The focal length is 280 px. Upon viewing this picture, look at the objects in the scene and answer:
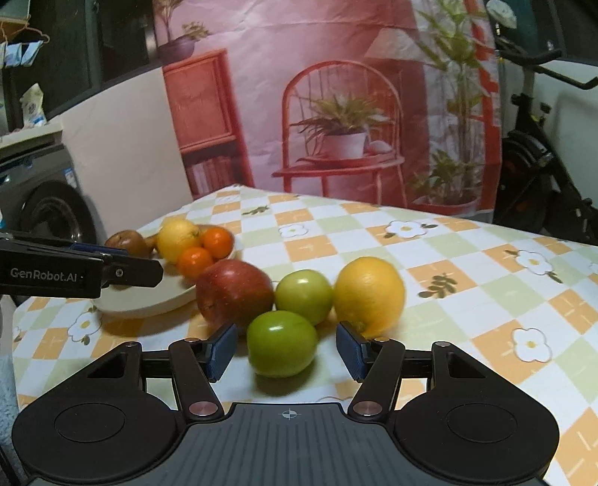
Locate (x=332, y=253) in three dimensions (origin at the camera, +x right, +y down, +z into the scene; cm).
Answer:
(5.3, -1.0, 32.7)

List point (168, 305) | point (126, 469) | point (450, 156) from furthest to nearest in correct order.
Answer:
point (450, 156) → point (168, 305) → point (126, 469)

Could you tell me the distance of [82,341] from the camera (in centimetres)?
23.9

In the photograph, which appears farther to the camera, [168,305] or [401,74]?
[401,74]

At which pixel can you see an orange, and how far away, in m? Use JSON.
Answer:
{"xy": [368, 295], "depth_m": 0.183}

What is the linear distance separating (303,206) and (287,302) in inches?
11.80

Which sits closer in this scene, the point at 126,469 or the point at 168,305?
the point at 126,469

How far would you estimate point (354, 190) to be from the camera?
93.8 cm

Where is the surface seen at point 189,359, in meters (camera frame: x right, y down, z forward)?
(-0.031, 0.031, 0.079)

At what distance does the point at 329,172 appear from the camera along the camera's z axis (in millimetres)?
899

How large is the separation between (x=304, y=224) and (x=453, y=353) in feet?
1.132

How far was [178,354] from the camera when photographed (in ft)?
0.270

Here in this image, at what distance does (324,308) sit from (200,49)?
86.3 centimetres

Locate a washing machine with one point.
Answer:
[49, 209]

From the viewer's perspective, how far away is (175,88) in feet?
2.275

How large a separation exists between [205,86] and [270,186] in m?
0.401

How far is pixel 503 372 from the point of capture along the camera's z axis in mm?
144

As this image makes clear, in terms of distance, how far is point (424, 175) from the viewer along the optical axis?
3.051 feet

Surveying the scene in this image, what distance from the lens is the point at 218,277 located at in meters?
0.207
